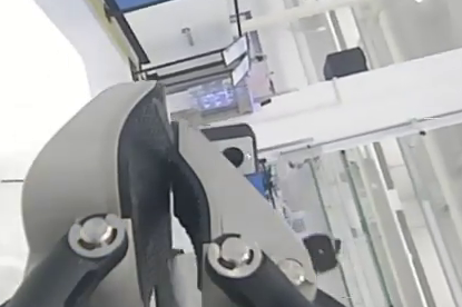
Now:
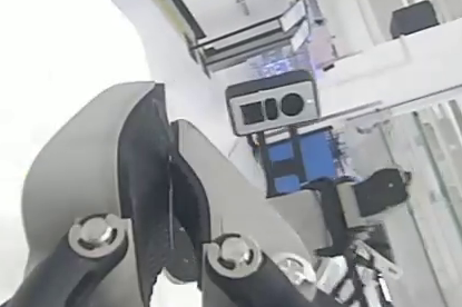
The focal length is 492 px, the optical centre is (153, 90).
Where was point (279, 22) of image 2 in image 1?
[222, 55]
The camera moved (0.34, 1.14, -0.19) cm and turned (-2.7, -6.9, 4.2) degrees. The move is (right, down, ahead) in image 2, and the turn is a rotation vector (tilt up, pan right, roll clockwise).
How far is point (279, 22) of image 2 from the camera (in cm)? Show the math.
In image 1: (222, 55)
Lens distortion: small
Corrected for the turn = (222, 55) rotated by (2.7, 6.9, -4.2) degrees = (280, 23)
Shift in x = 280 - 279 = 1 px, too small to triangulate
Depth: about 313.0 cm
